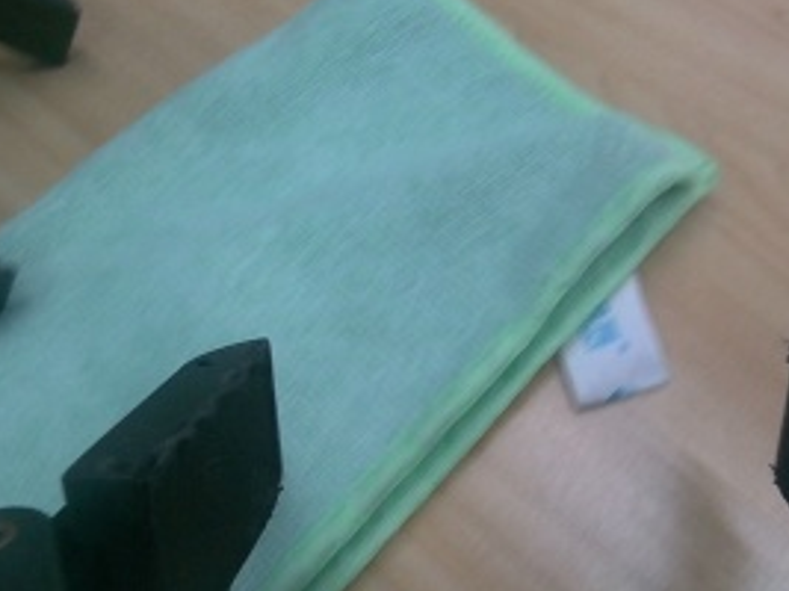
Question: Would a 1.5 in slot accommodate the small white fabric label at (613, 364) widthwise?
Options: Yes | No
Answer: Yes

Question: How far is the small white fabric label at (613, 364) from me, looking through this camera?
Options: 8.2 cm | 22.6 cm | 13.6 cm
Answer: 13.6 cm

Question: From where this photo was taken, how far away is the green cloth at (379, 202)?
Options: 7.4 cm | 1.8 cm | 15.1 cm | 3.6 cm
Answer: 15.1 cm

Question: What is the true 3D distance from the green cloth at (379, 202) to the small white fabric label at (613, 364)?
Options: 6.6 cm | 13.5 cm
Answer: 6.6 cm

